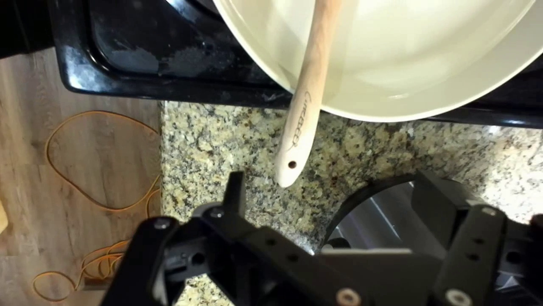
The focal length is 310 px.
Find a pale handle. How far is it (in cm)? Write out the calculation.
Location: (302, 116)
Opposite edges: (295, 89), (322, 96)
Span in pixels = sqrt((322 - 295)^2 + (96 - 89)^2) = 28 px
True span: about 1.9 cm
Depth = focal length * true span / span in pixels = 310 * 1.9 / 28 = 21.0 cm
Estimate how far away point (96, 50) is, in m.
0.25
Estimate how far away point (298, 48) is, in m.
0.24
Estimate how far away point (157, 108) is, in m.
1.22
